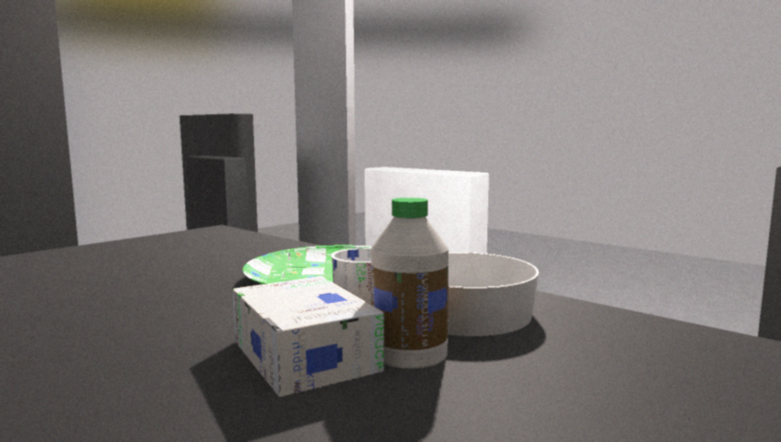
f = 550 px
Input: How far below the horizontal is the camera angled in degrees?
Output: 9
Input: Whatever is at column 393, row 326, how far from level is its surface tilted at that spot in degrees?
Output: 90
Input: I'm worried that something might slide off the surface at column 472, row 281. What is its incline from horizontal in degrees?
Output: 83
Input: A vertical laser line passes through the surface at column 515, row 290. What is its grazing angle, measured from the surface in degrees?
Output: 3
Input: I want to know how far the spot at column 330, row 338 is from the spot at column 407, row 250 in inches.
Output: 3
